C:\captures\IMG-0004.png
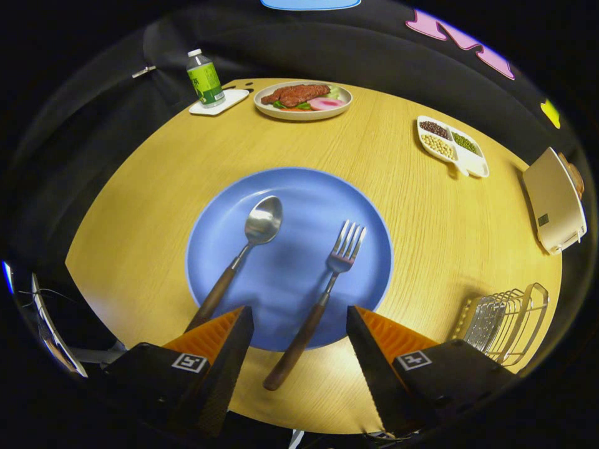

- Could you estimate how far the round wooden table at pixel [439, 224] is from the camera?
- 216 millimeters
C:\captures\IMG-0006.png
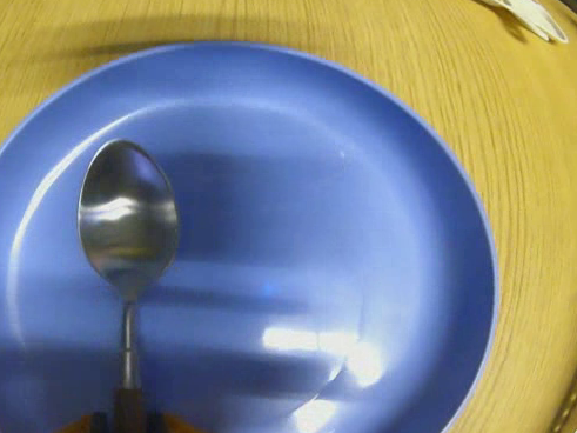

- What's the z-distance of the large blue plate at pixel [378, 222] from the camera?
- 150 millimeters
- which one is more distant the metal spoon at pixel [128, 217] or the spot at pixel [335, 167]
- The spot at pixel [335, 167]
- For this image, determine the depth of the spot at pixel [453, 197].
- 141 millimeters
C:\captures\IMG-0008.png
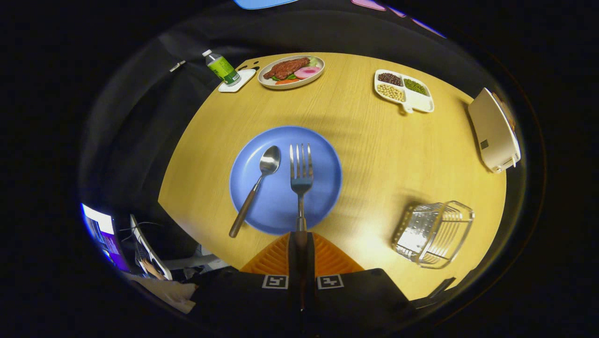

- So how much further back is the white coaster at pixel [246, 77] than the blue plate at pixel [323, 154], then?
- 156 millimeters
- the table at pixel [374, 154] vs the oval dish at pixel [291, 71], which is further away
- The oval dish
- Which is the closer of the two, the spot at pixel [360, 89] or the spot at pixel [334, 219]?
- The spot at pixel [334, 219]
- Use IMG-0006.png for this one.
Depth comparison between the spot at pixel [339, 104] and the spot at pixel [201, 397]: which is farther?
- The spot at pixel [339, 104]
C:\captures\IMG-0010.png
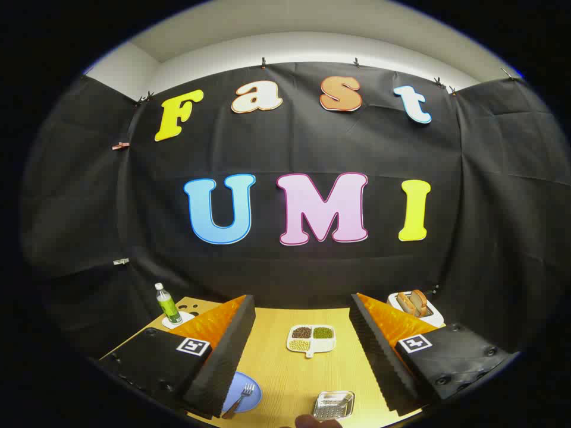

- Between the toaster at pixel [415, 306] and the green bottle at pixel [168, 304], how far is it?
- 821 millimeters
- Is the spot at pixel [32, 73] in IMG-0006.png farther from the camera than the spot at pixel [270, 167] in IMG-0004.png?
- No
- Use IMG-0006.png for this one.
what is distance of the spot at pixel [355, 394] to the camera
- 132 millimeters
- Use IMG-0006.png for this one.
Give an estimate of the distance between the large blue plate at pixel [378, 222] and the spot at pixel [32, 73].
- 185 millimeters
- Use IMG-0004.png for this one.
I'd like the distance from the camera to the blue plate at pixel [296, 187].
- 234 millimeters
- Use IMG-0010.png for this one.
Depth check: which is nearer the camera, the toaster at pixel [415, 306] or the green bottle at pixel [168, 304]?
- The toaster
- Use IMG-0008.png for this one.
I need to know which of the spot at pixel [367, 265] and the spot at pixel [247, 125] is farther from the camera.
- The spot at pixel [247, 125]
